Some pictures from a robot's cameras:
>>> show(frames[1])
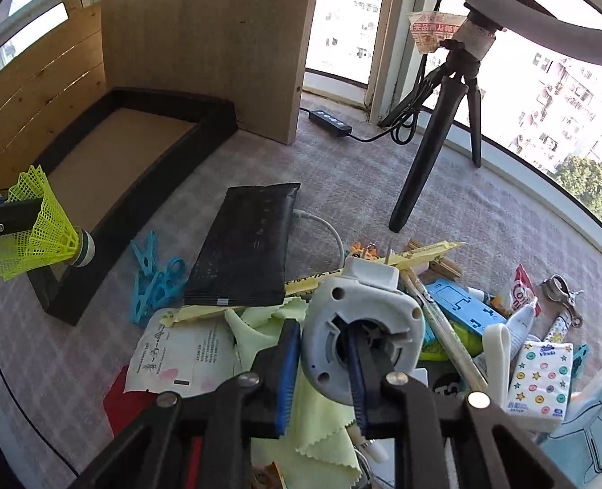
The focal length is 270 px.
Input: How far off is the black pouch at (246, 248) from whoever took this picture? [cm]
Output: 21.3 cm.
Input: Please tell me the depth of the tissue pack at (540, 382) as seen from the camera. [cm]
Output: 12.6 cm.
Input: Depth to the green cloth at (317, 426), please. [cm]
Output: 12.1 cm.
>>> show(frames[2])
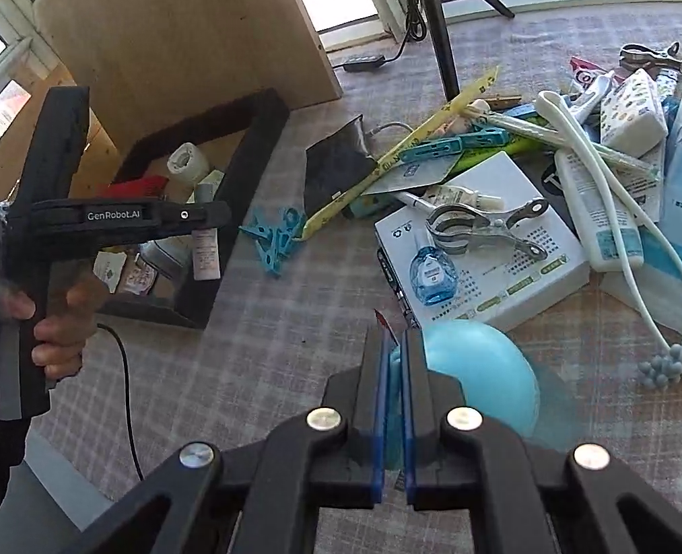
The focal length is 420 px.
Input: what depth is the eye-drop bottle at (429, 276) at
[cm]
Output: 26.5 cm.
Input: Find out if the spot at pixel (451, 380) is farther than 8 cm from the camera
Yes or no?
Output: Yes.
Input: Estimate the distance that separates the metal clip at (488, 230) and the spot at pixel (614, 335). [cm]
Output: 11.5 cm.
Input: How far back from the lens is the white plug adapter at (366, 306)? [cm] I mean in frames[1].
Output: 10.7 cm.
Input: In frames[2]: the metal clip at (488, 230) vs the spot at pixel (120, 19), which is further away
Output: The spot at pixel (120, 19).
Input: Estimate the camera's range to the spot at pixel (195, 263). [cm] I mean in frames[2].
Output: 29.6 cm.
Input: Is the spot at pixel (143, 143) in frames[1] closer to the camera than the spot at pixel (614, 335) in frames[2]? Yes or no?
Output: No.
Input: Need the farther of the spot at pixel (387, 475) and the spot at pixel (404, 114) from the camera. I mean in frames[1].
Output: The spot at pixel (404, 114).
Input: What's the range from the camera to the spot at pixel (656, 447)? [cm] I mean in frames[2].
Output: 18.6 cm.
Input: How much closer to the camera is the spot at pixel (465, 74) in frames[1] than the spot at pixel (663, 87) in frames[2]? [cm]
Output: 10.0 cm.
